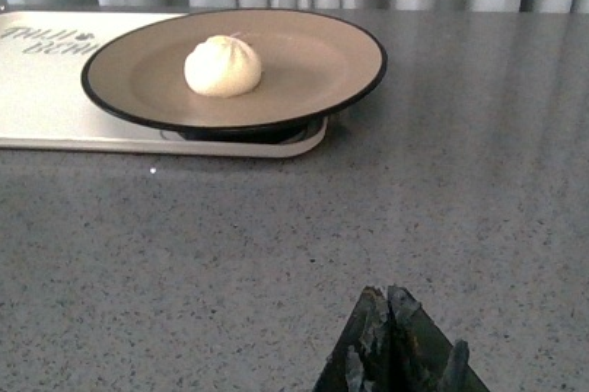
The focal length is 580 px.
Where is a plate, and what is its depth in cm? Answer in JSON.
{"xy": [321, 61], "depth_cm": 47.7}
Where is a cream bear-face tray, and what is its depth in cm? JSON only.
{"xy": [0, 85], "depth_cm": 51.0}
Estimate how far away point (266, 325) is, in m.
0.28
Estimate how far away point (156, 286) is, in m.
0.31
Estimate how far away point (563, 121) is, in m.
0.46
